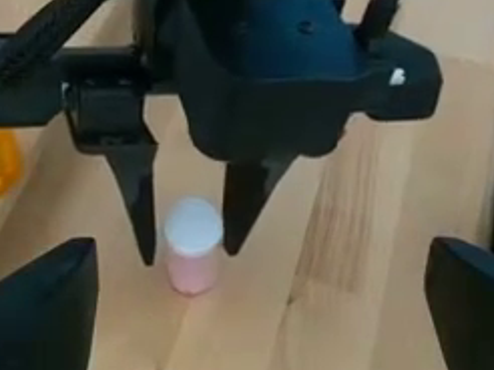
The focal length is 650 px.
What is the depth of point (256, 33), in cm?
18.2
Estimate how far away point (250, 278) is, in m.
0.337
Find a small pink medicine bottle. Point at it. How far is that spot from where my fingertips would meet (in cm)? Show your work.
Where the fingertips would meet: at (259, 276), depth: about 11.0 cm
Small pink medicine bottle: at (191, 244), depth: about 28.1 cm
Ahead = object depth - fingertip depth = 28.1 - 11.0 = 17.1 cm
Right of the fingertips: about -1.3 cm
Down from the fingertips: about 1.6 cm
Straight-line distance = sqrt(ahead^2 + right^2 + down^2) = sqrt(17.1^2 + (-1.3)^2 + 1.6^2) = 17.2 cm
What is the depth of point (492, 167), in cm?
38.0
